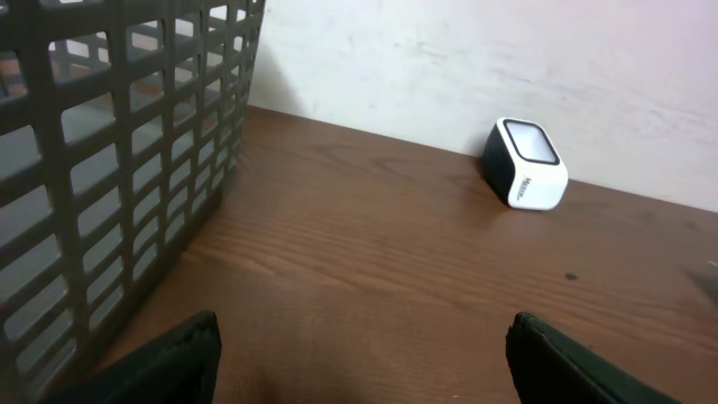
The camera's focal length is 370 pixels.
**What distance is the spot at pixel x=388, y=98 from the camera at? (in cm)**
~58.2 centimeters

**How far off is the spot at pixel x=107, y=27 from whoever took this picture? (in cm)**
~13.2 centimeters

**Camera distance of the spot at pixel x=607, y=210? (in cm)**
~57.5 centimeters

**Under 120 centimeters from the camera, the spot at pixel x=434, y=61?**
Yep

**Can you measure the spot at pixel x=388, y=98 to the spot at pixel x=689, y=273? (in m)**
~0.479 meters

